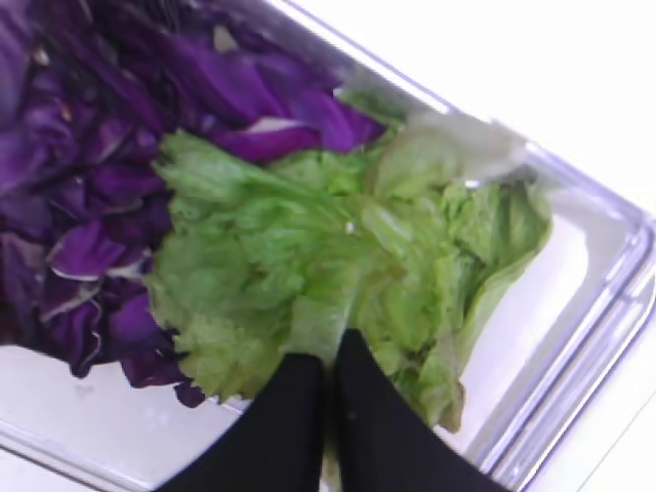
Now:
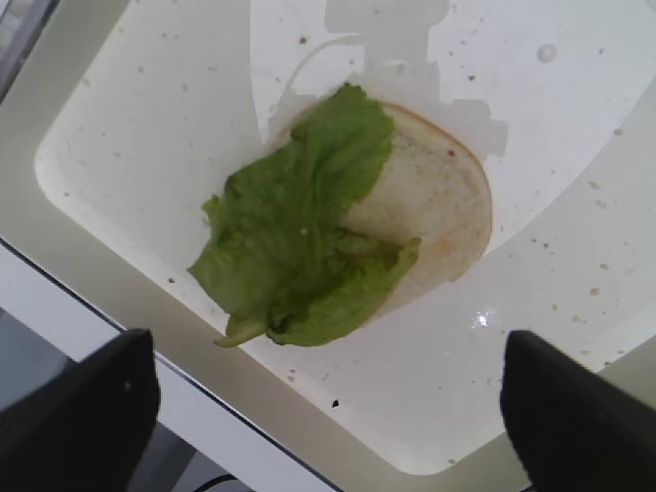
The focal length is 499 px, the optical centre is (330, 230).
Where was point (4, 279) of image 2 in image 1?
out of view
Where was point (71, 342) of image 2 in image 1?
out of view
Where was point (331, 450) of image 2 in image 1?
out of view
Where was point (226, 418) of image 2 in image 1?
out of view
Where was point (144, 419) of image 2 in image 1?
on the gripper
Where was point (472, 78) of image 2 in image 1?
out of view
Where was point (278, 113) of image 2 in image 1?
out of view
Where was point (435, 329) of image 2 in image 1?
out of view
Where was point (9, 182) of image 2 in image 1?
out of view
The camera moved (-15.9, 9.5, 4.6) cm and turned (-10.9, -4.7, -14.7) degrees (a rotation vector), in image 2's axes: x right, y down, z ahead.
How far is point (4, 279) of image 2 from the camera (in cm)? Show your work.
In image 1: out of view, so can't triangulate
Estimated depth ≈ 23.3 cm
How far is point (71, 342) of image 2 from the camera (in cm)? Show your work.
In image 1: out of view, so can't triangulate
Estimated depth ≈ 24.5 cm
